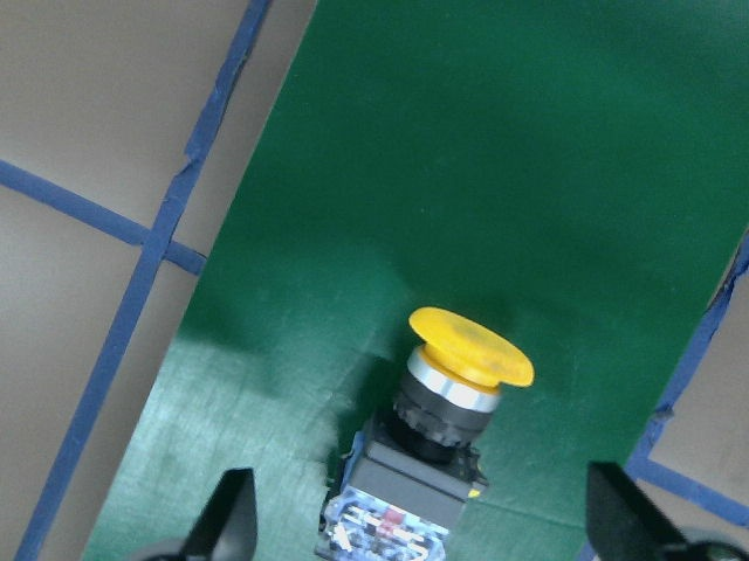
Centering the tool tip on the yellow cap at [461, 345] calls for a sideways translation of 0.013 meters to the right.
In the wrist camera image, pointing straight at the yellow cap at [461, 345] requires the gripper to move up.
